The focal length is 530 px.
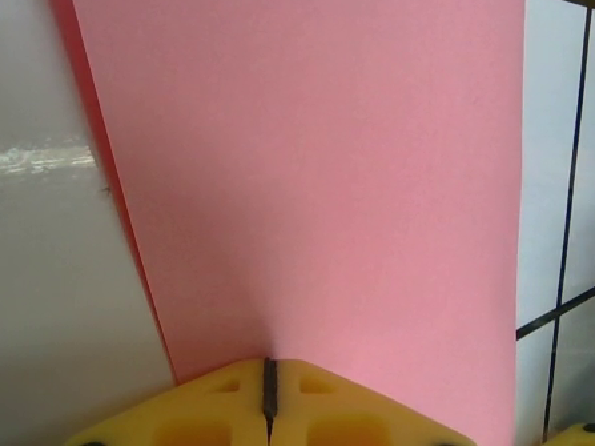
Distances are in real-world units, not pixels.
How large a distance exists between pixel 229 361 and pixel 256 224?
0.078 ft

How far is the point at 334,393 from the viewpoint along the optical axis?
79 mm

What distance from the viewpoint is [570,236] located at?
181 mm

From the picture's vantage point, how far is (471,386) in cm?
15.1

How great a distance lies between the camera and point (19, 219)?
63mm

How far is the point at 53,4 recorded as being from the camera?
0.061m

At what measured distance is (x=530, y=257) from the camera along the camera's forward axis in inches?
6.43

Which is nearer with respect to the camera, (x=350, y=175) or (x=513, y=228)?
(x=350, y=175)

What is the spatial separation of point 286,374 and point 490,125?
8.5cm

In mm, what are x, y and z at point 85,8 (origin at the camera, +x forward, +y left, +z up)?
(63, 27, 27)

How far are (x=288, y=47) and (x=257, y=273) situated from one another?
3.8cm

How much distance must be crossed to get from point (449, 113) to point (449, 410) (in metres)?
0.079

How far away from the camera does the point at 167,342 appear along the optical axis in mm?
81

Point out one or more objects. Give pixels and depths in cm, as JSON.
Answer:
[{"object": "paper", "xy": [317, 137], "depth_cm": 9.3}]

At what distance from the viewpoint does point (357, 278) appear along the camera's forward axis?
10.9cm

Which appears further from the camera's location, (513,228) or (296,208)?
(513,228)

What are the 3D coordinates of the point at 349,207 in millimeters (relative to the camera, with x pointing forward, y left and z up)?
(103, -10, 3)

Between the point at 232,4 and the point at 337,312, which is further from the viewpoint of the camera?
the point at 337,312
